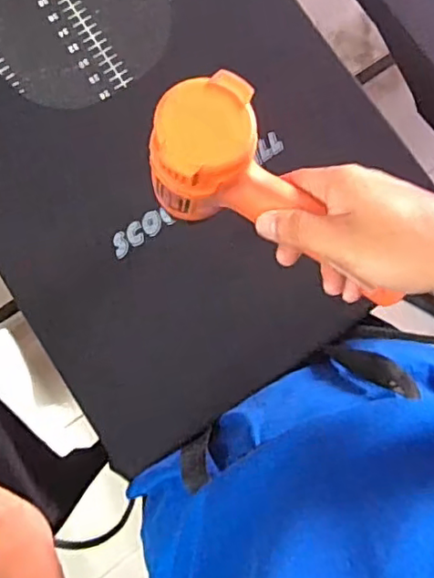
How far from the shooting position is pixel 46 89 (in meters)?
0.561

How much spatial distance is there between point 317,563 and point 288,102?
1.322ft

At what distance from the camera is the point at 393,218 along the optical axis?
32.4cm

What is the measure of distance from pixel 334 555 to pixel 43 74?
47.7 cm

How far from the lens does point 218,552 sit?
1.273 feet

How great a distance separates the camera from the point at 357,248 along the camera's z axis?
334 millimetres

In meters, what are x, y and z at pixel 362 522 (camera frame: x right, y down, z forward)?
(0.074, 0.117, 0.348)

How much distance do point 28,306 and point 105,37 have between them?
28.3cm

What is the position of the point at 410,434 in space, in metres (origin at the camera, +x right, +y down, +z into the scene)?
(0.117, 0.083, 0.396)

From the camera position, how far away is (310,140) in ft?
1.898

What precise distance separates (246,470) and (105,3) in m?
0.455

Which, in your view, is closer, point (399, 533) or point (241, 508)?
point (399, 533)

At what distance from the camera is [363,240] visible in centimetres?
33.2

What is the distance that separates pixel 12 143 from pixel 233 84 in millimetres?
313

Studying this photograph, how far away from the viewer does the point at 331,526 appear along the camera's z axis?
0.352 meters

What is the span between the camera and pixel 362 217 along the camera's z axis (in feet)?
1.088

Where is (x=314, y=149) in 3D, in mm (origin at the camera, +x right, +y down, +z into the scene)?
(97, -142, 578)

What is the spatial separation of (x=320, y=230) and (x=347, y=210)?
0.064ft

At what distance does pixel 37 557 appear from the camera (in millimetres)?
539
